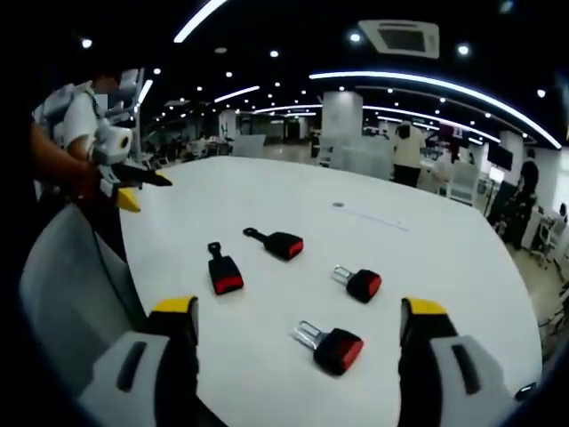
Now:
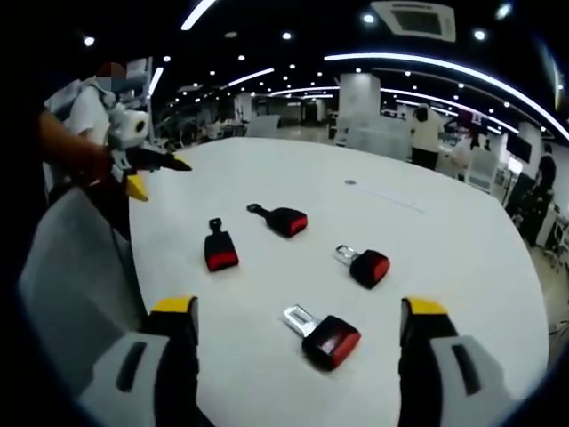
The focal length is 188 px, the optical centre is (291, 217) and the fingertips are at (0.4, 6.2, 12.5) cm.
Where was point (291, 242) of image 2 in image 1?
[289, 264]
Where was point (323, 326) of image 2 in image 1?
[330, 338]
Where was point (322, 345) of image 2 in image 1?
[332, 354]
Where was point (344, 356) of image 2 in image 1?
[351, 362]
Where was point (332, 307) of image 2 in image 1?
[334, 321]
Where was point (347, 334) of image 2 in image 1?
[352, 343]
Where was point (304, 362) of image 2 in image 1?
[316, 369]
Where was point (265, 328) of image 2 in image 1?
[276, 344]
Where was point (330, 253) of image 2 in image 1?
[327, 274]
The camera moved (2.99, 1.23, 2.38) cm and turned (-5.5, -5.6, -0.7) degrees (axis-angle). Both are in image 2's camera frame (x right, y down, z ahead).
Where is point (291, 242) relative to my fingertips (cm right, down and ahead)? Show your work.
Same point in image 1: (289, 264)
Lens distortion: small
Corrected for the turn = (289, 264) rotated by (5.5, 5.6, 0.7) degrees = (307, 245)
Parallax in x = 307 - 291 = 16 px
Pixels from centre = 307 - 291 = 16 px
Depth = (focal length * move right - pixels from centre * move ahead) / parallax = (188 * 2.99 - 16 * 2.38) / 16 = (562.12 - 38.08) / 16 = 524.04 / 16 = 32.8 cm
Right of the camera = (x - centre x) * depth / focal length = (291 - 291) * 32.8 / 188 = 0.0 cm
Down from the camera = (y - centre y) * depth / focal length = (242 - 217) * 32.8 / 188 = 4.4 cm
From the fingertips = (right, down, depth) - fingertips = (0.0, 4.4, 32.8) - (0.4, 6.2, 12.5) = (-0.4, -1.8, 20.3) cm
Between the fingers? no
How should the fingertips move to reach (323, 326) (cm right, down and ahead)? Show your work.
Same point in image 1: (330, 338)
Lens distortion: too large to triangulate
Depth by eye: about 16.4 cm
Right of the camera: about 3.1 cm
Down from the camera: about 11.0 cm
From the fingertips = (right, down, depth) - fingertips = (3.1, 11.0, 16.4) - (0.4, 6.2, 12.5) = (2.7, 4.8, 3.9) cm
Between the fingers? no
